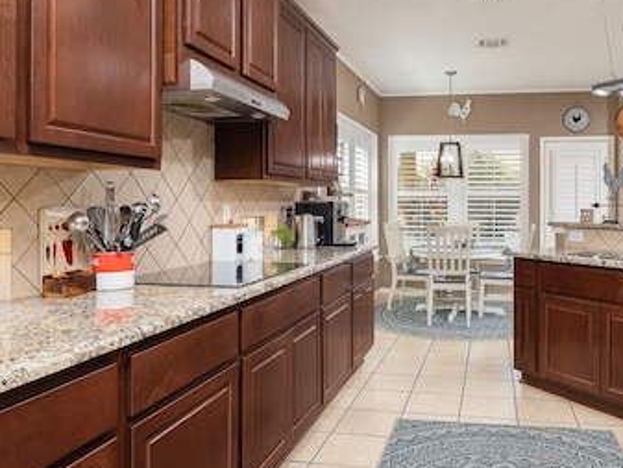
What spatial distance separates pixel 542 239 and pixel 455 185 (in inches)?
51.0

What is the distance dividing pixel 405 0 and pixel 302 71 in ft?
2.97

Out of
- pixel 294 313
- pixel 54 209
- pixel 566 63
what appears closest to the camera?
pixel 54 209

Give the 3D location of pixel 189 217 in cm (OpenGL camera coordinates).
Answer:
(-61, 10, -291)

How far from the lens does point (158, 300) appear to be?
6.00ft

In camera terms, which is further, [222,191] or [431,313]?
[431,313]

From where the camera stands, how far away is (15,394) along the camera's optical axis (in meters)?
1.16

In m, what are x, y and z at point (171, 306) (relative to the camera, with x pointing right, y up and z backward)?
(-0.41, -0.21, -1.72)

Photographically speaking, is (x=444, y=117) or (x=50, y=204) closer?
(x=50, y=204)

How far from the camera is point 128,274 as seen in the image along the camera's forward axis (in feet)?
6.79

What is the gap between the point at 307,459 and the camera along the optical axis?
2.58 meters

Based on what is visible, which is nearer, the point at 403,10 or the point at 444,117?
the point at 403,10

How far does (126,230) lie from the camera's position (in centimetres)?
218

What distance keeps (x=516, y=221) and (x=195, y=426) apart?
5.54 meters

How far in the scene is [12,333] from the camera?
1438 mm

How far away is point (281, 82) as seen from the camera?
127 inches

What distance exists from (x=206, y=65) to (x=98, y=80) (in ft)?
1.62

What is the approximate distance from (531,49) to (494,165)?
7.04ft

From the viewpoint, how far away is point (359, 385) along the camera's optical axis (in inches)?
139

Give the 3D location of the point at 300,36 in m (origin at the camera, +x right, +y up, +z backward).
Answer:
(-0.05, 1.30, -3.44)

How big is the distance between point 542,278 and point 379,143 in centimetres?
394

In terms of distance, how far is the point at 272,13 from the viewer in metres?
2.61

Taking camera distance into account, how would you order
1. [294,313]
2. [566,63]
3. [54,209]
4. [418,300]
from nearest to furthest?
1. [54,209]
2. [294,313]
3. [566,63]
4. [418,300]
